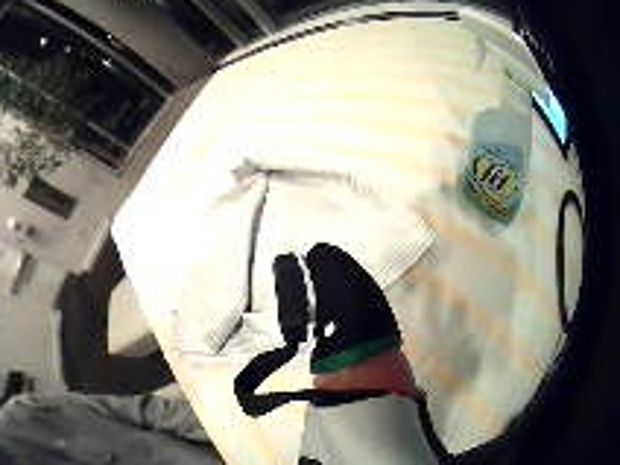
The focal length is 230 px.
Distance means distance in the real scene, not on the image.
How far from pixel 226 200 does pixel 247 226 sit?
96 mm

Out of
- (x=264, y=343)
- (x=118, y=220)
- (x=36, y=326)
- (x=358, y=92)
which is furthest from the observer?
(x=36, y=326)

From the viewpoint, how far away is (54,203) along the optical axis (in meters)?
1.465

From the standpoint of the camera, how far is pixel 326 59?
50.7cm

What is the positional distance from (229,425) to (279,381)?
10.2 cm

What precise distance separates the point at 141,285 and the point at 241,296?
35.0 cm

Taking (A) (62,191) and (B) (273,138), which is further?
(A) (62,191)

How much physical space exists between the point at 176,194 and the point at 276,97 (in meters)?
0.372

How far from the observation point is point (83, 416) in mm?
214

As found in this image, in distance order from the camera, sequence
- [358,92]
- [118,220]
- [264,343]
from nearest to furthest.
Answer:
[264,343]
[358,92]
[118,220]

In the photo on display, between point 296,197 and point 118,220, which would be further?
point 118,220

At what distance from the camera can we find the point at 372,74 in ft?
1.381

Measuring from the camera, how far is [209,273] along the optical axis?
1.058ft

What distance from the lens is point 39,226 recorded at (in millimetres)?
1357

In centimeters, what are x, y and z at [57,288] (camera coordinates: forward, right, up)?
(186.6, -363.1, -97.7)

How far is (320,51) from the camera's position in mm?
537

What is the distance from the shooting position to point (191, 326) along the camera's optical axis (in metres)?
0.290

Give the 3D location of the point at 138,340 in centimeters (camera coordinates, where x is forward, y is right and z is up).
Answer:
(80.5, -75.6, -55.8)

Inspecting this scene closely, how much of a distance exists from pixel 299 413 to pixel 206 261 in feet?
0.853

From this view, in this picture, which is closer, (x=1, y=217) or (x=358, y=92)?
(x=358, y=92)

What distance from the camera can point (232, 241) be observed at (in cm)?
32.7

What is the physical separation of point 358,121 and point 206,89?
808 mm

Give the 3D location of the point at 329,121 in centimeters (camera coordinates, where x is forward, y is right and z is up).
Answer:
(41.6, 4.8, 20.2)
